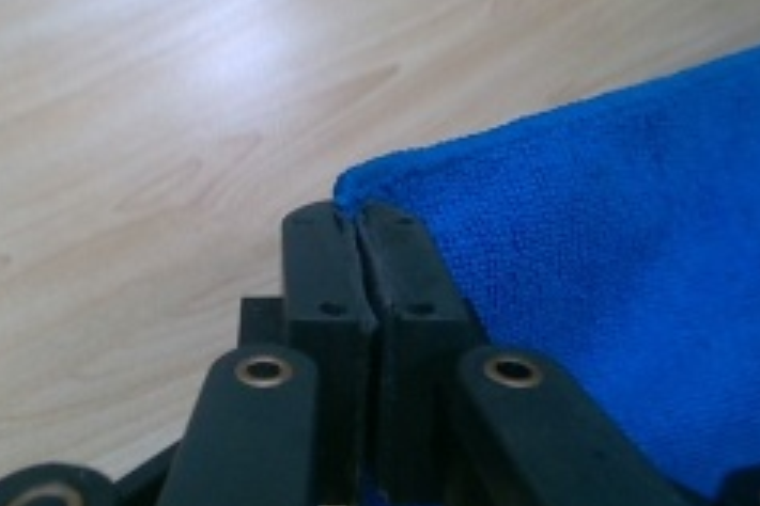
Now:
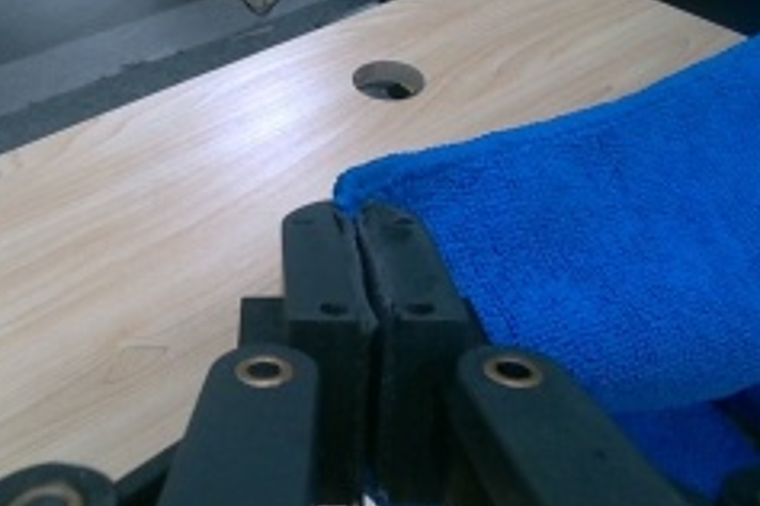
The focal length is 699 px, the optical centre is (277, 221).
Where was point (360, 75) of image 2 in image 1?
out of view
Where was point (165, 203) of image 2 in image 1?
[34, 66]
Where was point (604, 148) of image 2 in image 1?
moved
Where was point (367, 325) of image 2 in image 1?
on the gripper
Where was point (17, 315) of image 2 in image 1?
out of view
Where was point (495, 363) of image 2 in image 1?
on the gripper
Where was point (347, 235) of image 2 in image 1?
on the gripper
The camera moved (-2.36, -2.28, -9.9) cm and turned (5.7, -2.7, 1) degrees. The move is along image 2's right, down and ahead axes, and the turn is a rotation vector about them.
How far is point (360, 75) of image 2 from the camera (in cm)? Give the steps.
In image 1: out of view, so can't triangulate
Depth ~ 48.7 cm
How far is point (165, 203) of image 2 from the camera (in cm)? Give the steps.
In image 1: (34, 66)
Lens distortion: small
With the camera's turn undone = (34, 66) rotated by (-5.7, 2.7, -1) degrees = (72, 143)
Shift in x = 72 - 165 = -93 px
Pixels from centre = 72 - 277 = -205 px
Depth = (focal length * move right - pixels from centre * move ahead) / shift = (699 * (-2.36) - (-205) * (-9.9)) / (-93) = (-1649.64 - 2029.5) / (-93) = -3679.14 / (-93) = 39.6 cm
